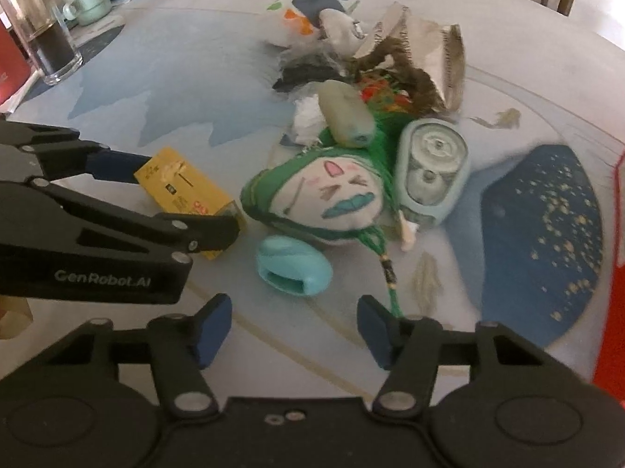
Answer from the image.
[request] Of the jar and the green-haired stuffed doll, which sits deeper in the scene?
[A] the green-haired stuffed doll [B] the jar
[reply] B
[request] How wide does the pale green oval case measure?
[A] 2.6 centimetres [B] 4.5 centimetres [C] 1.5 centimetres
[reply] A
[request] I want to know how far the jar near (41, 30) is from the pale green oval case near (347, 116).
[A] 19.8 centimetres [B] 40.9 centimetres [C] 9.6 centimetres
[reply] B
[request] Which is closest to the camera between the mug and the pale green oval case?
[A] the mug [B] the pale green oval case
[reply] B
